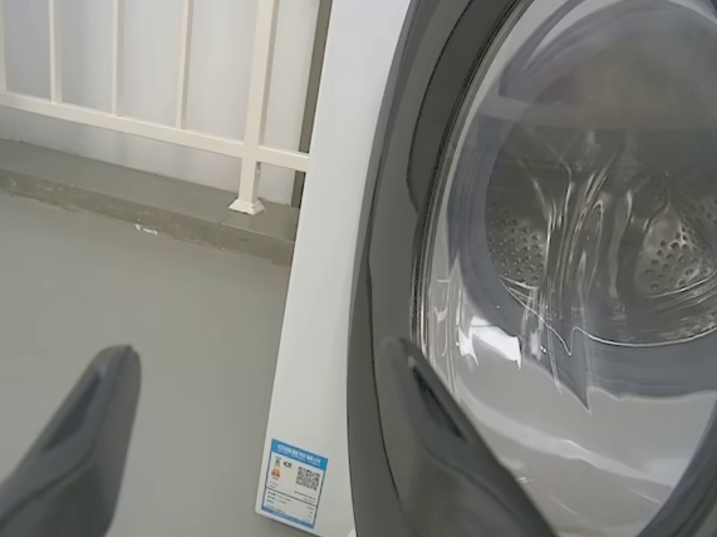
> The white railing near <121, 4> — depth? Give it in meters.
1.216 meters
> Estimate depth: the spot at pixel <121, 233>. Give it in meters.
1.353 meters
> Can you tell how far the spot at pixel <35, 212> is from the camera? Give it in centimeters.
137.3 centimeters
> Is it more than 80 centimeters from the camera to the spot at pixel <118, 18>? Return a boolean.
True
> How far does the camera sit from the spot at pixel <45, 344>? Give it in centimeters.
93.1 centimeters
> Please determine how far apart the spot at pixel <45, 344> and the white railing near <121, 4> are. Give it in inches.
28.6 inches
